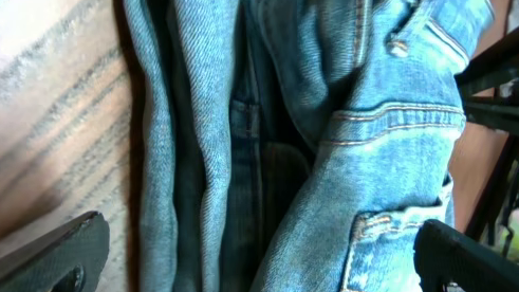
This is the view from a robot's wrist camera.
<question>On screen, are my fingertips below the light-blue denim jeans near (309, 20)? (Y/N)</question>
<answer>Y</answer>
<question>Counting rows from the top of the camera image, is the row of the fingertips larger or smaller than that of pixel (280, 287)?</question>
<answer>Smaller</answer>
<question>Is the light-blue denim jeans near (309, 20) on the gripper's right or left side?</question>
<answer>Right</answer>
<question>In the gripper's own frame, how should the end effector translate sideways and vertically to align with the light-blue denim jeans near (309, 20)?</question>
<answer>Right 1.4 centimeters, up 5.1 centimeters</answer>
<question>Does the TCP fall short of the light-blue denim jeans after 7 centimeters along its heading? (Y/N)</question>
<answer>N</answer>
